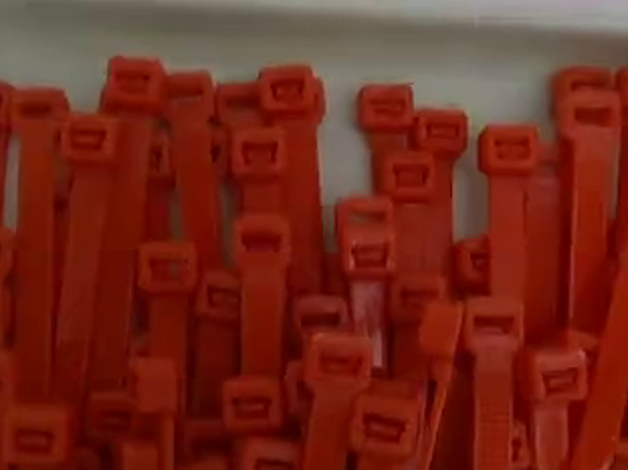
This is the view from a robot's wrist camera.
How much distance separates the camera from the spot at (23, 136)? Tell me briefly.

It's 13.1 cm away.

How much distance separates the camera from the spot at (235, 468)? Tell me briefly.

It's 11.4 cm away.

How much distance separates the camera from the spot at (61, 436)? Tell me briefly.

It's 10.4 cm away.

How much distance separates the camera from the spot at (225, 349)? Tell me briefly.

It's 12.3 cm away.

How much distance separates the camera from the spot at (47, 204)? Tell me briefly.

It's 12.8 cm away.

